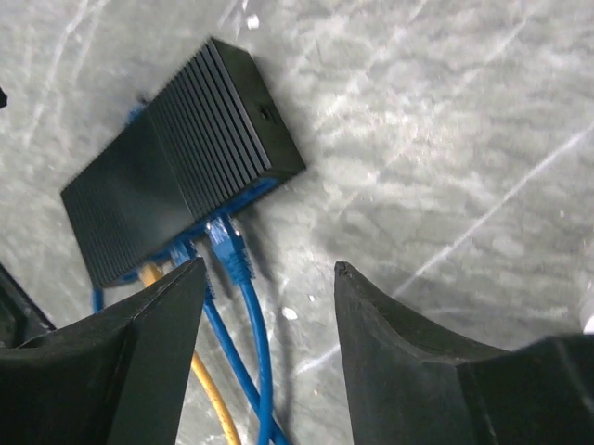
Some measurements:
**What's the camera's distance to pixel x=103, y=282?
1) 5 centimeters
2) 11 centimeters
3) 3 centimeters
4) 22 centimeters**
4

**What's the camera's distance to pixel x=511, y=104?
1) 8 centimeters
2) 14 centimeters**
2

**What's the camera's distance to pixel x=574, y=315?
1) 24 centimeters
2) 7 centimeters
3) 13 centimeters**
3

**What's the camera's distance to pixel x=516, y=260?
1) 14 centimeters
2) 6 centimeters
3) 9 centimeters
4) 22 centimeters**
1

**What's the camera's distance to pixel x=84, y=349?
1) 3 centimeters
2) 7 centimeters**
2

**What's the camera's distance to pixel x=356, y=119?
1) 28 centimeters
2) 17 centimeters
3) 10 centimeters**
2

**How far off is pixel x=584, y=171 from whoever took this picture?
1) 8 centimeters
2) 3 centimeters
3) 5 centimeters
4) 13 centimeters**
4

